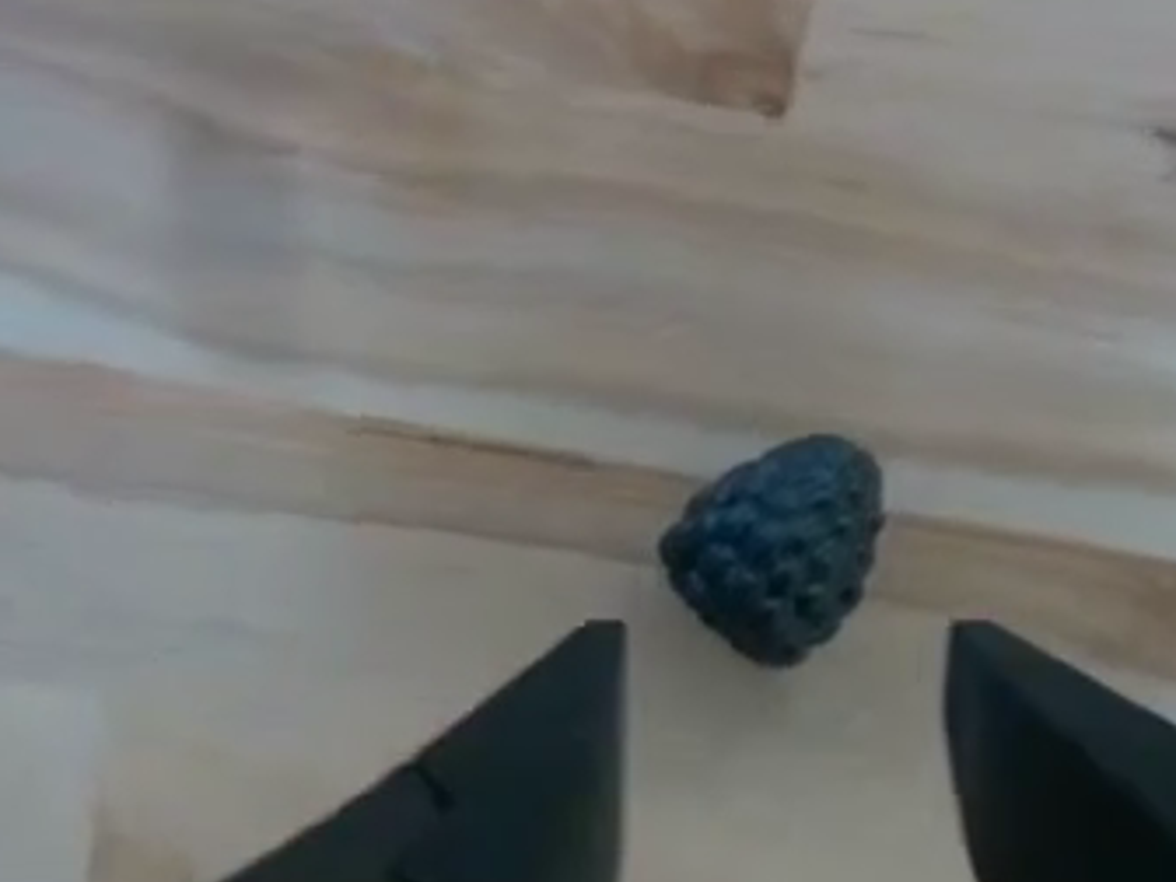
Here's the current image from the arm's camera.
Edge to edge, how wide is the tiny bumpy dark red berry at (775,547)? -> To fit around the tiny bumpy dark red berry at (775,547), the fingers should spread 0.027 m.
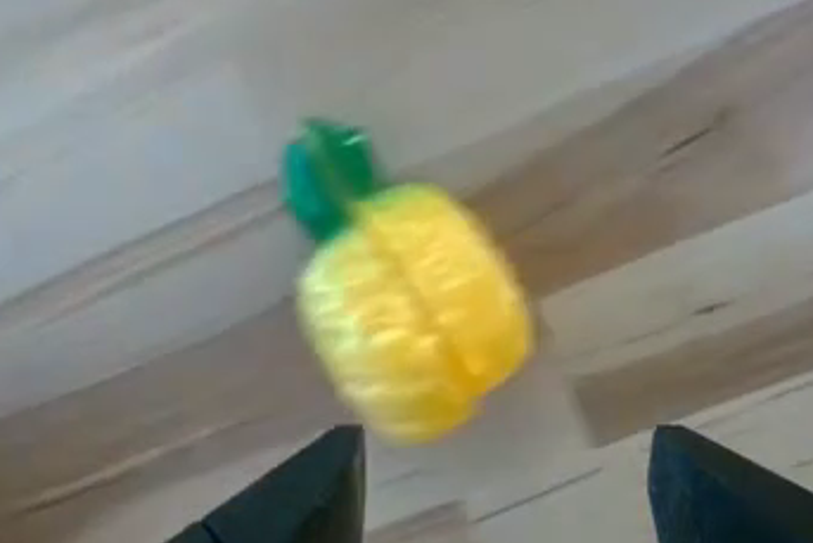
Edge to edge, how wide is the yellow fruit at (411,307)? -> To fit around the yellow fruit at (411,307), the fingers should spread 0.046 m.
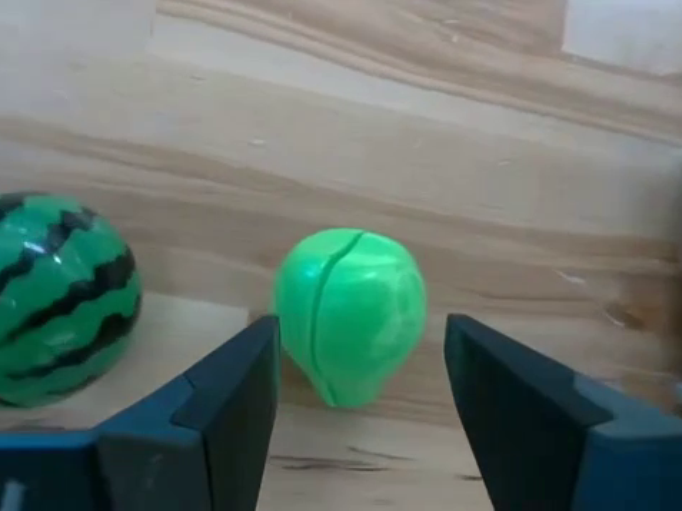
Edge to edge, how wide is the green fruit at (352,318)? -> To fit around the green fruit at (352,318), the fingers should spread 0.048 m.
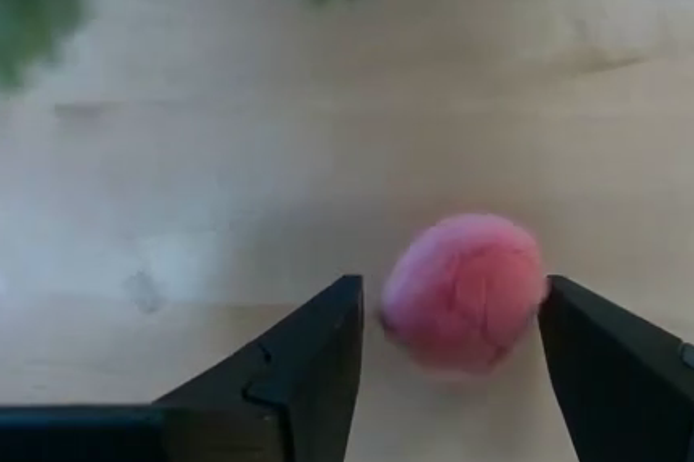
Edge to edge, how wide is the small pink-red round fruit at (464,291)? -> To fit around the small pink-red round fruit at (464,291), the fingers should spread 0.030 m.
